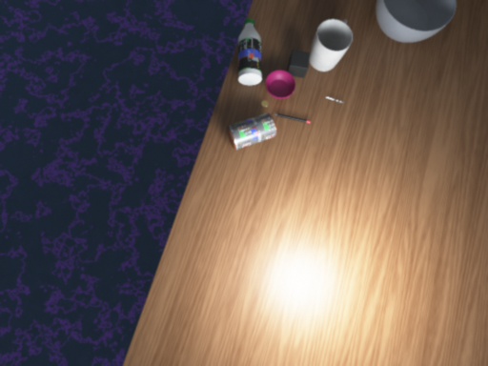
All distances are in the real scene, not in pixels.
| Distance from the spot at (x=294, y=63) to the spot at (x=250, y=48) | 0.13m |
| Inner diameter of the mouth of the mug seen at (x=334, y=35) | 0.09m |
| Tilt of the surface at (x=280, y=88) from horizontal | 0 deg |
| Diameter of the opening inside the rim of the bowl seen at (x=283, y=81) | 0.08m |
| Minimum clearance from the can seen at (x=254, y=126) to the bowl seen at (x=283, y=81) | 0.06m |
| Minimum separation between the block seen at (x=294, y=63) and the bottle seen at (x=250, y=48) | 0.08m |
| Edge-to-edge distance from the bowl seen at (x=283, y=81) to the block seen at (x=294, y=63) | 0.01m |
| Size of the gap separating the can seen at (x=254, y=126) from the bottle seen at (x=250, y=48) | 0.10m |
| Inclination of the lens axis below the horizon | 77 deg |
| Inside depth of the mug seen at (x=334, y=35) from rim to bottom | 0.10m |
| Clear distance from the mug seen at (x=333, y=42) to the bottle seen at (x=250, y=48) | 0.14m |
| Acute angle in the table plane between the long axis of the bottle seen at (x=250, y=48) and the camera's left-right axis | 89 deg |
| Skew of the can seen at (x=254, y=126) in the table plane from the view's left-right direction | 21 deg |
